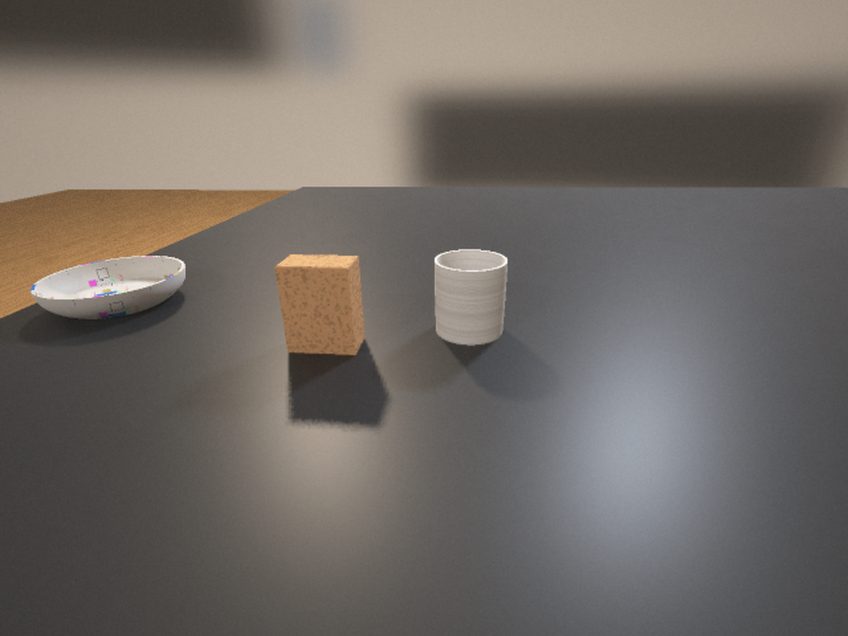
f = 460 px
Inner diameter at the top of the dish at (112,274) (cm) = 11.2
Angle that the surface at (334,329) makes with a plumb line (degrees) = 0
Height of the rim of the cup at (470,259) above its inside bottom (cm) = 4.9
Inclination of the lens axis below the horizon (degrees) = 24
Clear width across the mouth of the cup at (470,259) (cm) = 4.9
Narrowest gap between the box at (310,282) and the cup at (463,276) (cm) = 5.3
